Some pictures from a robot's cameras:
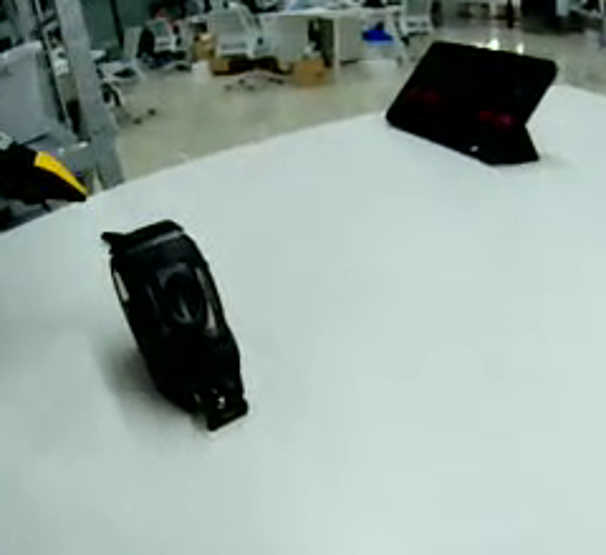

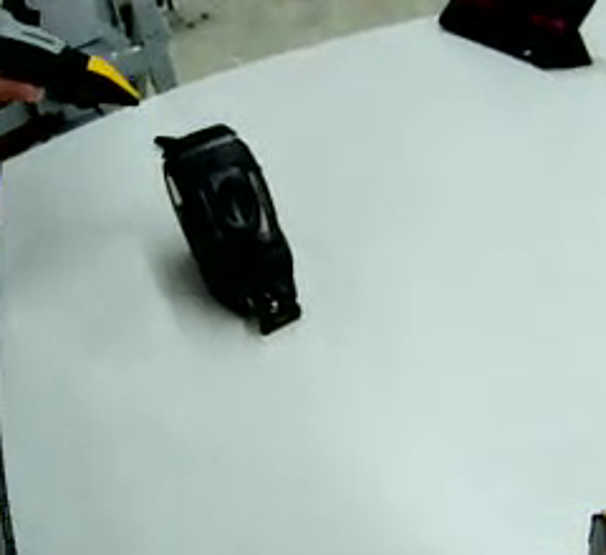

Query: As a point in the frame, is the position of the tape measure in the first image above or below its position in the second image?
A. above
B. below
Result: B
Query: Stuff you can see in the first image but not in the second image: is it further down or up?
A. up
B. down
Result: A
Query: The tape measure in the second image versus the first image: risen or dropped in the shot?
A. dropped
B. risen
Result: B
